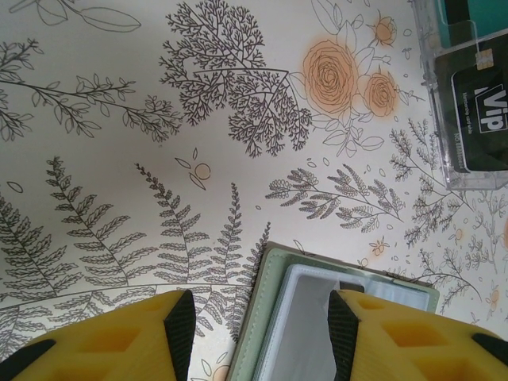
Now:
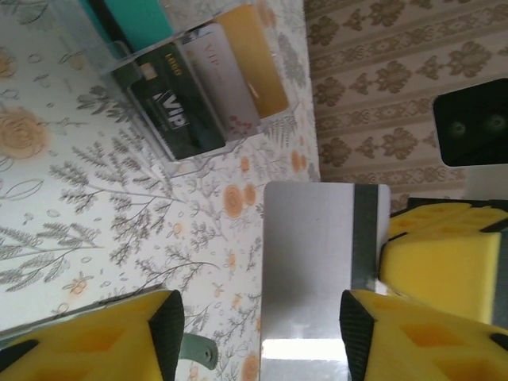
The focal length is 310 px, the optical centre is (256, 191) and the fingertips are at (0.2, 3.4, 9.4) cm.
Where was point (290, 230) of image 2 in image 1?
out of view
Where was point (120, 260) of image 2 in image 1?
[410, 241]
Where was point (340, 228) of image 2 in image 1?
out of view
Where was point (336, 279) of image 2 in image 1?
out of view
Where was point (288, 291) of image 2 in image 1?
out of view
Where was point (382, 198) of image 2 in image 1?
out of view
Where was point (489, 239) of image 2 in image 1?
out of view
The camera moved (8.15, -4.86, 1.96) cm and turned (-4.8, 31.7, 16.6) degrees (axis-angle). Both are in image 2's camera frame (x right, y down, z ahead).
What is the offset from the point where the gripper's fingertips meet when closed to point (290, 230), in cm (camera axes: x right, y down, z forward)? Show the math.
Match in image 1: out of view, so can't triangulate
Depth by eye ≈ 10.5 cm
Right of the camera = (x − centre x) × depth / focal length = (290 − 256) × 10.5 / 310 = 1.2 cm
Down from the camera = (y − centre y) × depth / focal length = (230 − 191) × 10.5 / 310 = 1.3 cm
From the fingertips = (right, down, depth) − fingertips = (1.2, 1.3, 10.5) − (0.2, 3.4, 9.4) = (1.0, -2.1, 1.1) cm
Is that point where the fingertips would close? no
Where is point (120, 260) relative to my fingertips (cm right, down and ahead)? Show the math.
Match in image 1: (410, 241)
Lens distortion: small
Without the rotation = (410, 241) rotated by (4.8, -31.7, -16.6) degrees = (232, 193)
Parallax in x = 232 − 120 = 112 px
Pixels from centre = 232 − 256 = -24 px
Depth = (focal length × move right − pixels from centre × move ahead) / parallax = (310 × 8.15 − (-24) × 1.96) / 112 = (2526.5 − (-47.04)) / 112 = 2573.54 / 112 = 23.0 cm
Right of the camera = (x − centre x) × depth / focal length = (120 − 256) × 23.0 / 310 = -10.1 cm
Down from the camera = (y − centre y) × depth / focal length = (260 − 191) × 23.0 / 310 = 5.1 cm
From the fingertips = (right, down, depth) − fingertips = (-10.1, 5.1, 23.0) − (0.2, 3.4, 9.4) = (-10.3, 1.7, 13.6) cm
Is that point where the fingertips would close? no
